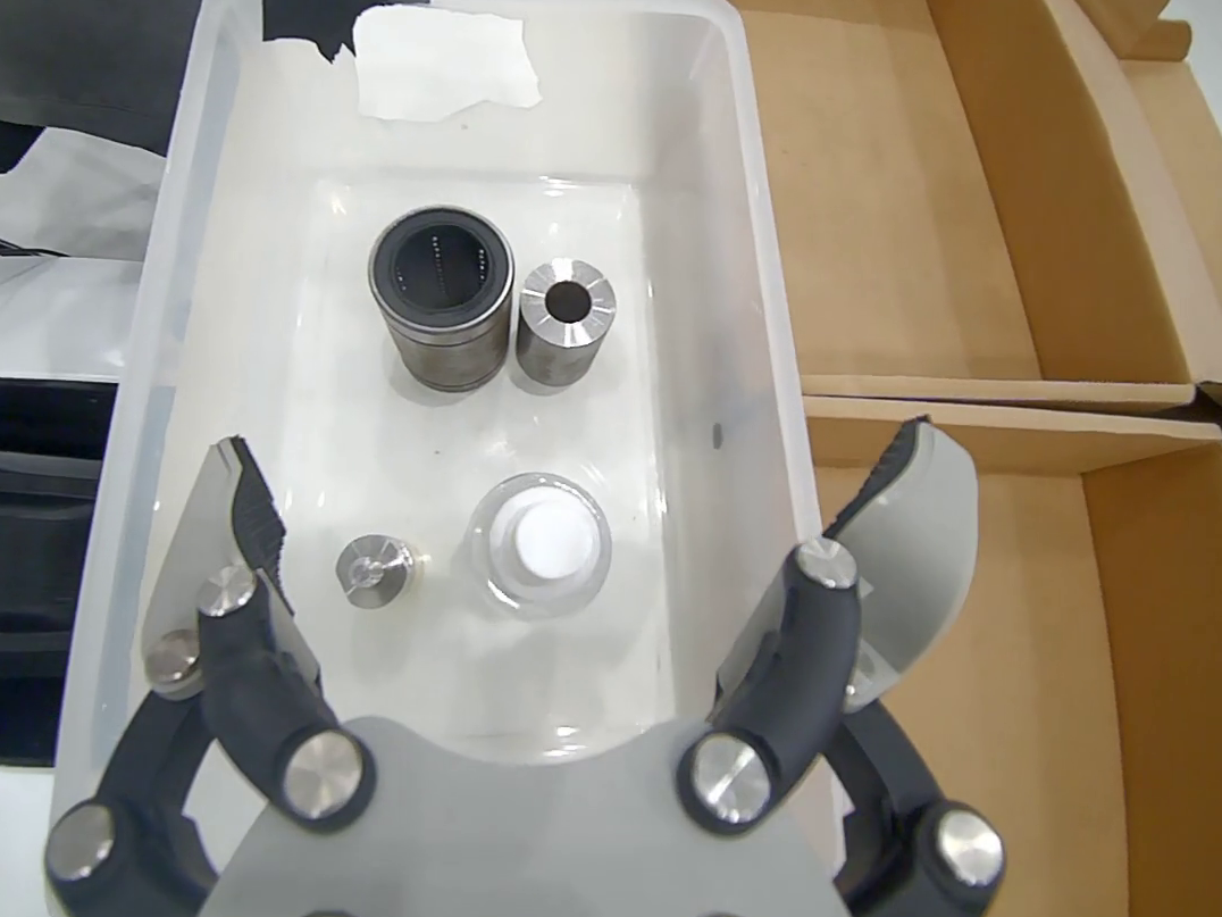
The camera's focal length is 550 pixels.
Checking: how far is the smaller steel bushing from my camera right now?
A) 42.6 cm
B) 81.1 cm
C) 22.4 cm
C)
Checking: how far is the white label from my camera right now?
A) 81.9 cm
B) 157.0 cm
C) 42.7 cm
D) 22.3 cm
D)
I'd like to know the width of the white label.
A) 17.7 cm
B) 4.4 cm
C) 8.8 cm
B)
